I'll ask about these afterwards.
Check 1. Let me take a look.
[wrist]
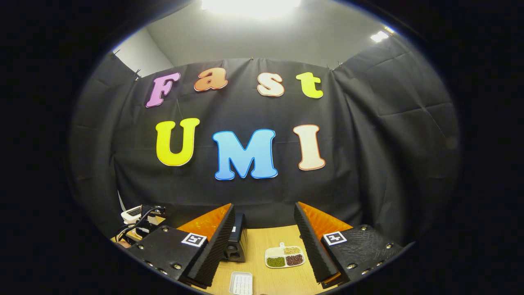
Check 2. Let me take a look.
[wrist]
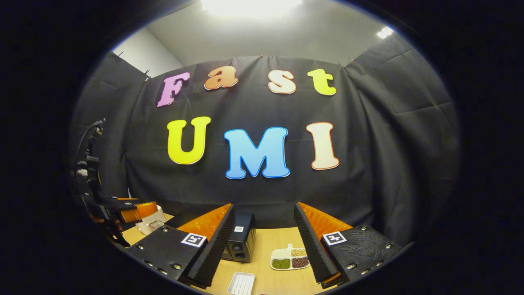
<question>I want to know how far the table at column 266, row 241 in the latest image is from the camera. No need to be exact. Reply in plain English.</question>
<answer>The range from the camera to the table at column 266, row 241 in the latest image is 488 mm.</answer>
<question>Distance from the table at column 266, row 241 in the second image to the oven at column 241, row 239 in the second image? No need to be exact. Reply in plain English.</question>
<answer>Taking depth into account, the oven at column 241, row 239 in the second image and the table at column 266, row 241 in the second image are 261 mm apart.</answer>
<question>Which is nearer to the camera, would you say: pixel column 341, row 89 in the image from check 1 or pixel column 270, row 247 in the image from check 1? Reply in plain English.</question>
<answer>Of pixel column 341, row 89 in the image from check 1 and pixel column 270, row 247 in the image from check 1, nearest the camera position is pixel column 270, row 247 in the image from check 1.</answer>
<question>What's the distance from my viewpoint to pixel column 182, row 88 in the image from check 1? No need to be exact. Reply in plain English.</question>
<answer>The range from the camera to pixel column 182, row 88 in the image from check 1 is 671 mm.</answer>
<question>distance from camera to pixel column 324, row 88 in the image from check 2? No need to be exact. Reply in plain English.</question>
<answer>Along the camera's viewing axis, pixel column 324, row 88 in the image from check 2 is 697 mm out.</answer>
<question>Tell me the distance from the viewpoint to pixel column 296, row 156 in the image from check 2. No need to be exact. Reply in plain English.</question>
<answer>The depth of pixel column 296, row 156 in the image from check 2 is 673 mm.</answer>
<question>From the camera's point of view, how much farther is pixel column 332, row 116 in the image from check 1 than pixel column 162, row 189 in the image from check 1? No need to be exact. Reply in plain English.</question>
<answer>With pixel column 162, row 189 in the image from check 1 set to zero depth, pixel column 332, row 116 in the image from check 1 sits at 146 mm.</answer>
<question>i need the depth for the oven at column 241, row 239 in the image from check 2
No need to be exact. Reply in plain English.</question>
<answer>The oven at column 241, row 239 in the image from check 2 sits 319 mm from the camera.</answer>
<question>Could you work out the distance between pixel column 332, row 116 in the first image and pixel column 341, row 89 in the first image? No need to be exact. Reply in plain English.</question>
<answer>As the crow flies, pixel column 332, row 116 in the first image to pixel column 341, row 89 in the first image is 285 mm.</answer>
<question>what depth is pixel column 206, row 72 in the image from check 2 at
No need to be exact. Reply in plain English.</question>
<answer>The camera is separated from pixel column 206, row 72 in the image from check 2 by 709 mm.</answer>
